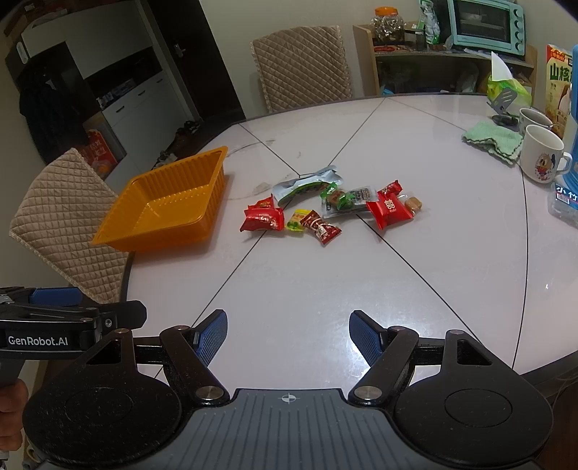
Where in the image do you see a dark red candy, and how far from the camera (in cm)? If something is missing from the image, reply "unknown".
Answer: (321, 227), 37 cm
Where in the image can you see a small yellow candy? If something is missing from the image, reply "unknown".
Answer: (296, 220)
What's the camera's distance to the green cloth in cm? Round it. If something is missing from the image, reply "unknown".
Answer: 38 cm
Estimate how far the surface at (198, 226) lies from the surface at (385, 124) in the physical scene. Give it in cm. Round it.
Answer: 46 cm
Locate a silver pouch with one point. If something is missing from the image, reply "unknown".
Answer: (307, 186)
